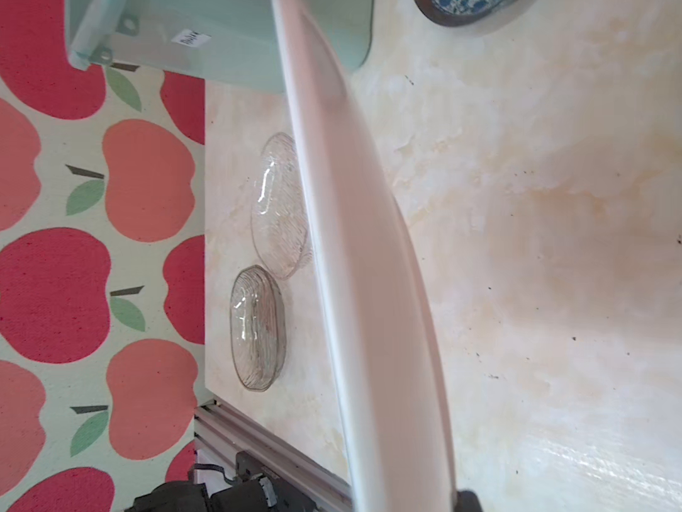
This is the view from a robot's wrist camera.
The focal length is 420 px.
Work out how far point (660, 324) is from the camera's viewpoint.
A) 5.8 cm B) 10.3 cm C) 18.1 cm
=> C
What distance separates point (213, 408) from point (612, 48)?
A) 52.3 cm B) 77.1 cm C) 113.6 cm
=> B
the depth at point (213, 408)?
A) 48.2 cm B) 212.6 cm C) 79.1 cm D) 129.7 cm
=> C
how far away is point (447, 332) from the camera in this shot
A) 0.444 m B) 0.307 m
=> B
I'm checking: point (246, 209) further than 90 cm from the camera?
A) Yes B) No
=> B
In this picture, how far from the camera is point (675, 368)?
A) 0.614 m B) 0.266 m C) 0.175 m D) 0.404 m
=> C
